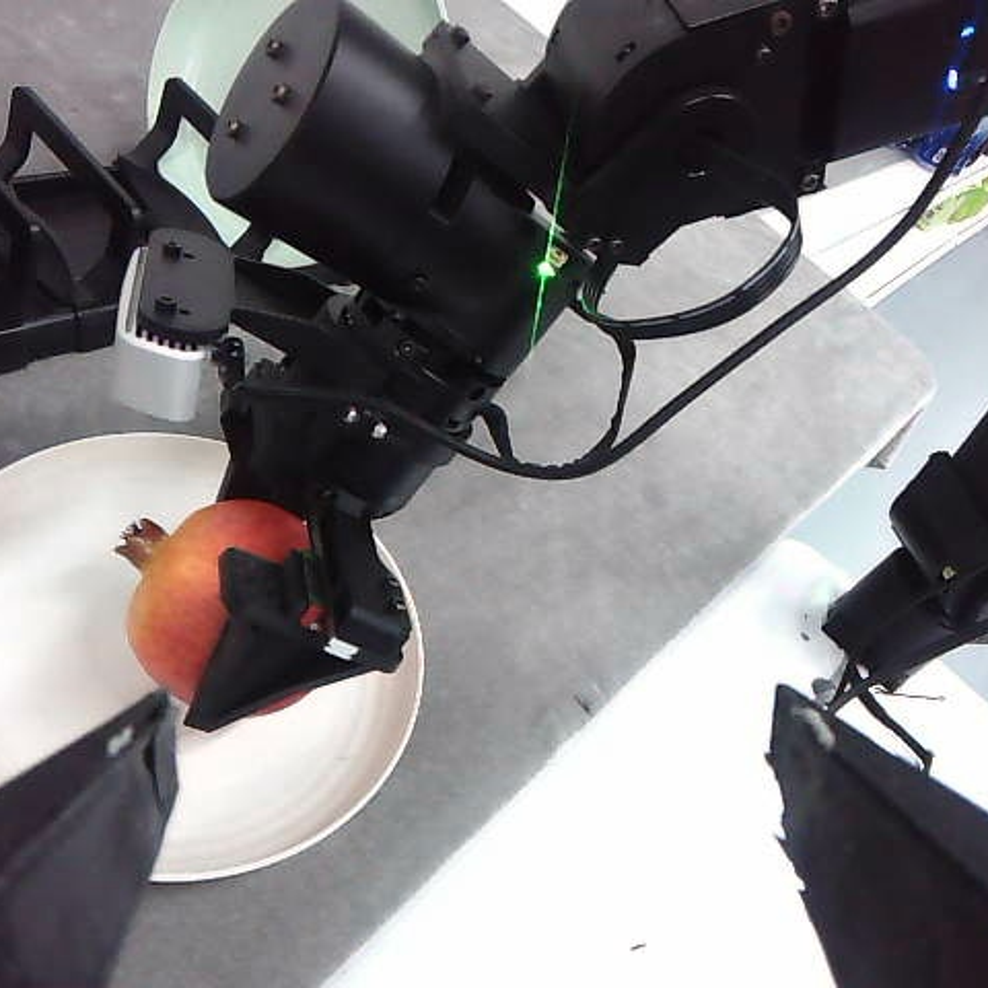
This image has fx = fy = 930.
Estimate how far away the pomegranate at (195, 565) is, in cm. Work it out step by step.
Physical size ≈ 6.0 cm
Opposite edges: (133, 647), (246, 501)
Size in the image = sqrt((246 - 133)^2 + (647 - 501)^2) = 185 px
Distance from the camera = focal length * physical size / size in the image = 930 * 6.0 / 185 = 30.2 cm
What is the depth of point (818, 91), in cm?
23.5
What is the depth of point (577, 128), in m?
0.245
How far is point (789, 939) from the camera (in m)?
0.427
